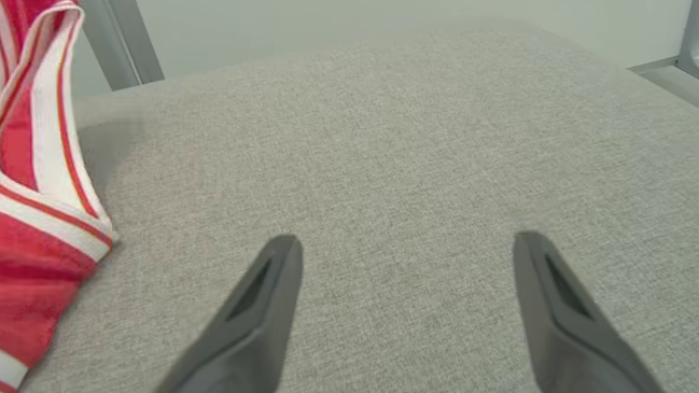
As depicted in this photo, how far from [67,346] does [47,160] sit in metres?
0.105

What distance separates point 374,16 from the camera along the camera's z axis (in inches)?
31.80

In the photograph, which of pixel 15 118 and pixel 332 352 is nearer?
pixel 332 352

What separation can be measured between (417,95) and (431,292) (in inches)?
7.15

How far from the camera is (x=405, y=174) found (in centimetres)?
29.5

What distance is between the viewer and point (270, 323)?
8.7cm

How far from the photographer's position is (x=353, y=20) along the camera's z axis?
0.804m

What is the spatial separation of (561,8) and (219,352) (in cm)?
94.2

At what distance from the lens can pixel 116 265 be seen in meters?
0.263

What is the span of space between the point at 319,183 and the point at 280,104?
0.107 m

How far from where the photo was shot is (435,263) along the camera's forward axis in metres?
0.241

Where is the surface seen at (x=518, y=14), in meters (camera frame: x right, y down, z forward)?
(0.278, -0.298, 0.860)

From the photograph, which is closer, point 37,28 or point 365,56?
point 37,28

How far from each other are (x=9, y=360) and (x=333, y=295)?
12.6 cm

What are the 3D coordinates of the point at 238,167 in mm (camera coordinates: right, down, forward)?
(-65, -17, 318)

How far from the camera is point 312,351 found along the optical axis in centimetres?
21.3

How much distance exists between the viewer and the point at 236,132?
35.5 centimetres

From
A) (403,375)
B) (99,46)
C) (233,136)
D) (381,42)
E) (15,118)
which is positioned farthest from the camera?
(99,46)

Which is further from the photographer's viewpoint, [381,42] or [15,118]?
[381,42]

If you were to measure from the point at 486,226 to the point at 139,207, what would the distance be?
186 mm

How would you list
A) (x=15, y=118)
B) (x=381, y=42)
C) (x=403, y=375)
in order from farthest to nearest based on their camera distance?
1. (x=381, y=42)
2. (x=15, y=118)
3. (x=403, y=375)

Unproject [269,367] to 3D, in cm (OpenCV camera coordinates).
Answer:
(-1.3, 2.8, 8.6)

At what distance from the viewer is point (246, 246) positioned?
264 mm
